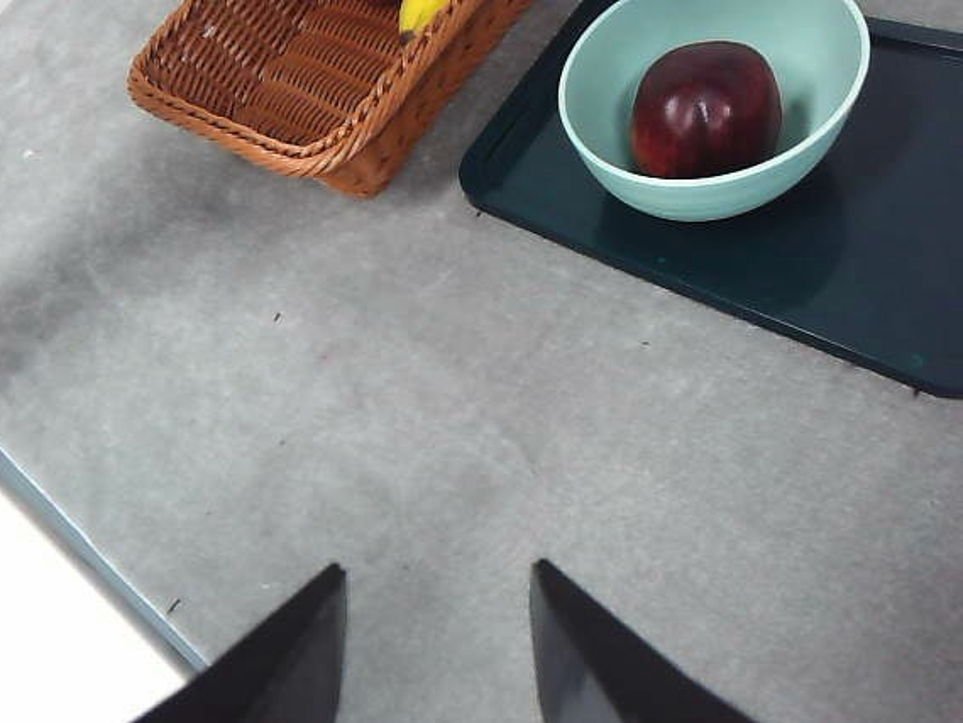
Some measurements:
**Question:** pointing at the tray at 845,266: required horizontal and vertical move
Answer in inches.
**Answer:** 6.6 inches right and 0.4 inches up.

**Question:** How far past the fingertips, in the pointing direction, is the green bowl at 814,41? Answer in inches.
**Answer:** 10.0 inches.

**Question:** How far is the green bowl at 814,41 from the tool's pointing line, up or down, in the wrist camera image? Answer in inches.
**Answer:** 3.9 inches up.

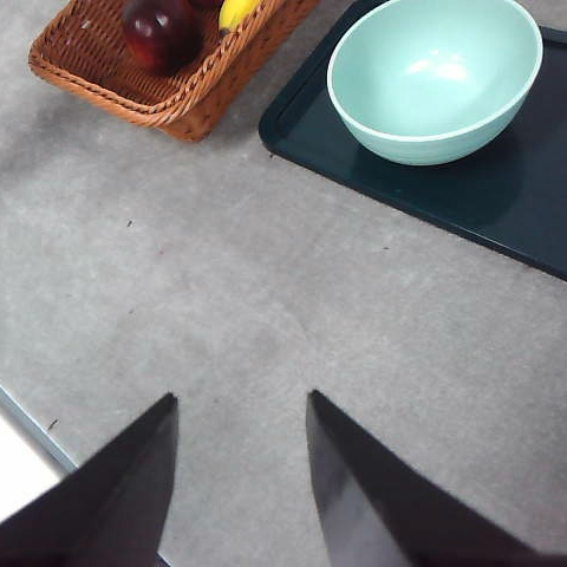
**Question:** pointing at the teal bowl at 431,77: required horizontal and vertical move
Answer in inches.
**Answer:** 5.3 inches right and 2.8 inches up.

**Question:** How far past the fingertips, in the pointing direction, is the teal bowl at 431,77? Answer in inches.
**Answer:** 11.6 inches.

